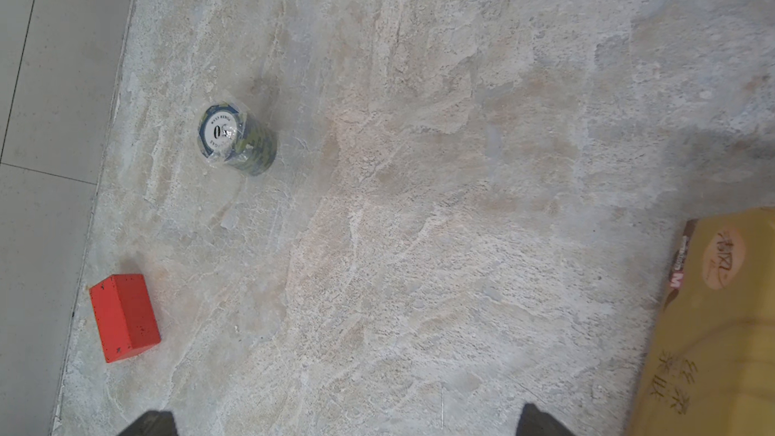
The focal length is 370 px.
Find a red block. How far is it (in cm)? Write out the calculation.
Position in the image: (124, 316)
Endpoints: (112, 275), (135, 355)
Apparent span = √((135 - 112)² + (355 - 275)²) = 83 px
Actual span ≈ 6.0 cm
Distance from the camera = focal length × actual span / apparent span = 370 × 6.0 / 83 = 26.7 cm
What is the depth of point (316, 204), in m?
0.273
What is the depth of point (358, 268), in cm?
25.8
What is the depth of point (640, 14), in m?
0.220
